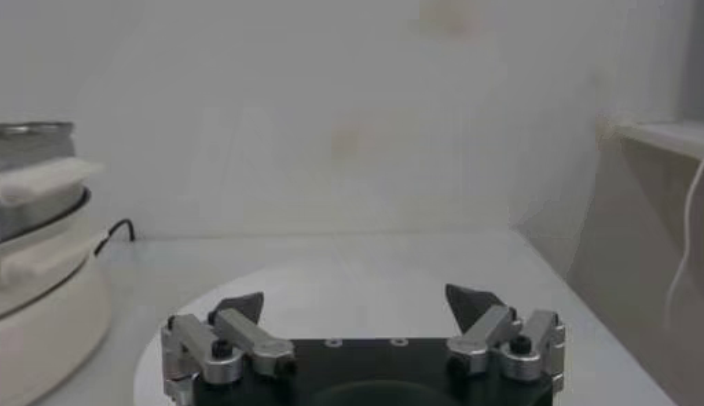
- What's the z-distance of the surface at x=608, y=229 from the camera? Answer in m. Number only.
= 0.714
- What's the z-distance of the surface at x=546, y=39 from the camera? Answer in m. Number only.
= 0.629
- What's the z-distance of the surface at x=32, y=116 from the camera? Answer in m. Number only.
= 0.674
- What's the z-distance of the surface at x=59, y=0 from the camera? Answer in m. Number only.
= 0.621
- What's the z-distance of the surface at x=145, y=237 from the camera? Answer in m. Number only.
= 0.732
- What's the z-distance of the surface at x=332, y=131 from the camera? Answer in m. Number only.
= 0.674
